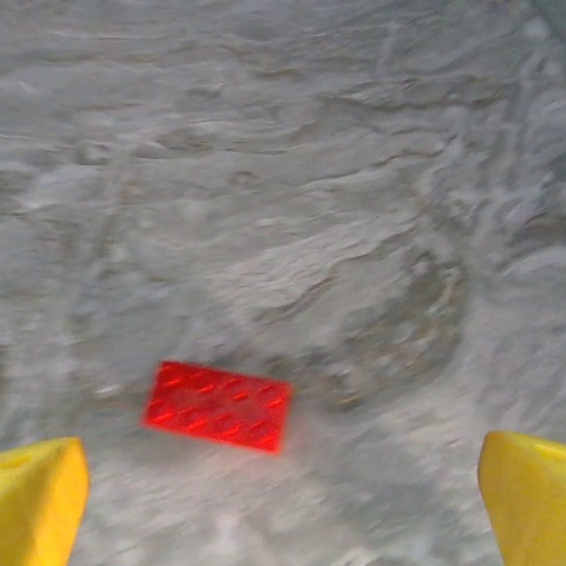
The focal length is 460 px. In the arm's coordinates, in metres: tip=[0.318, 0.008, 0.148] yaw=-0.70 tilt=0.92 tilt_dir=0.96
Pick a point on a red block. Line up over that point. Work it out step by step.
Red block: at (197, 401)
Going straight down, the gripper lands at: (315, 491)
Gap right in the image ~ -0.051 m
Gap up in the image ~ 0.038 m
Image right, in the arm's axes = (cos(yaw), sin(yaw)) = (cos(-0.70), sin(-0.70)) = (0.765, -0.644)
Image up, in the arm's axes = (-sin(yaw), cos(yaw)) = (0.644, 0.765)
Move = gap right * image right + gap up * image up = -0.051 * (0.765, -0.644) + 0.038 * (0.644, 0.765) = (-0.015, 0.062) m
Target = tip + move = (0.318, 0.008) + (-0.015, 0.062) = (0.303, 0.070) m
Distance to move = sqrt((-0.015)**2 + 0.062**2) = 0.064 m
Already lined up (within 0.02 m)? 0.064 >= 0.02, so no
